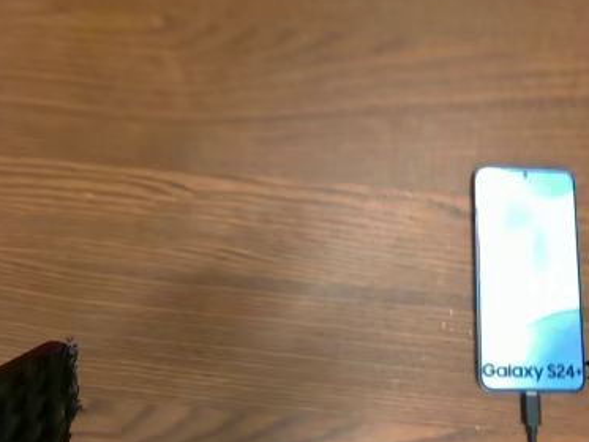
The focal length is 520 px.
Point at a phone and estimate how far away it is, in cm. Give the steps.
Pixel: (529, 305)
Edge pixels: (525, 168), (532, 390)
Span in the image = sqrt((532 - 525)**2 + (390 - 168)**2) = 222 px
Real span ~ 15.7 cm
Distance = focal length * real span / span in the image = 520 * 15.7 / 222 = 36.8 cm
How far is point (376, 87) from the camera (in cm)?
39.3
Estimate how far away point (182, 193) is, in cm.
37.4
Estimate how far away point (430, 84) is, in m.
0.396
